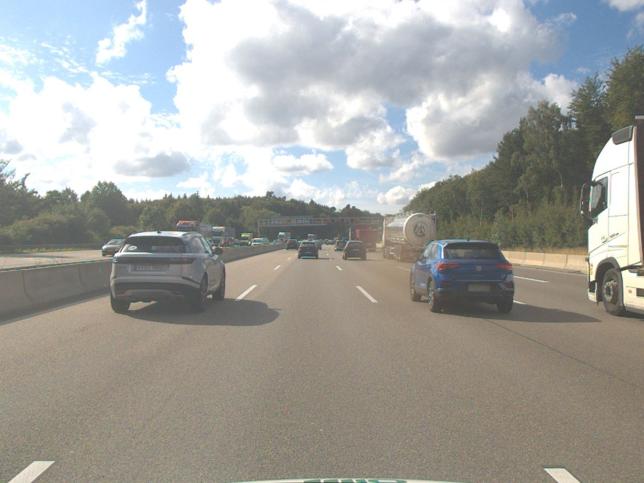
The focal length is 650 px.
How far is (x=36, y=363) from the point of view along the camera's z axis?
315 inches

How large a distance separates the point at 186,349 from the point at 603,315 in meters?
9.07

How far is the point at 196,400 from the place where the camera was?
20.5 ft

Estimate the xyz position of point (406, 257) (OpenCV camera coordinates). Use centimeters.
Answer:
(608, 111, 4688)

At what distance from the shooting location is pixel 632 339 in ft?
33.7

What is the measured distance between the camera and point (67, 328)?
1121cm

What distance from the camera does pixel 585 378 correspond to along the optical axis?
7305 millimetres

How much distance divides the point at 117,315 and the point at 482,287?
7.28 meters

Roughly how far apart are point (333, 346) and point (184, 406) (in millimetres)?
3680

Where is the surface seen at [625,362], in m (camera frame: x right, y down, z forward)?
(3.90, 1.48, 8.36)

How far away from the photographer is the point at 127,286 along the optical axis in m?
11.3

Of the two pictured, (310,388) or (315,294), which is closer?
(310,388)

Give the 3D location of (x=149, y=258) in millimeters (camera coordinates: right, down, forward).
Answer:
(-3014, 281, 11357)

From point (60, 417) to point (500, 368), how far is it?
5055 mm

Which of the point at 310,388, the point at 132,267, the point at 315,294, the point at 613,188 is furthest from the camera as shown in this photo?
the point at 315,294

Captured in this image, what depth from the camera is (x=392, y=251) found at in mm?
53337

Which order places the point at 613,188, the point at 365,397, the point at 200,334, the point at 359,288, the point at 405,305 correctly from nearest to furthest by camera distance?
the point at 365,397 → the point at 200,334 → the point at 613,188 → the point at 405,305 → the point at 359,288

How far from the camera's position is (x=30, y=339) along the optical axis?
10001mm

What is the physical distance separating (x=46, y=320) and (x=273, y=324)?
429 centimetres

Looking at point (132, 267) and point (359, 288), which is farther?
point (359, 288)

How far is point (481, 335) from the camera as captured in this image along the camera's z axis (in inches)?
422

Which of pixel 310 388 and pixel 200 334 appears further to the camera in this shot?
pixel 200 334

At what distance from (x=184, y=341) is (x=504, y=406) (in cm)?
538
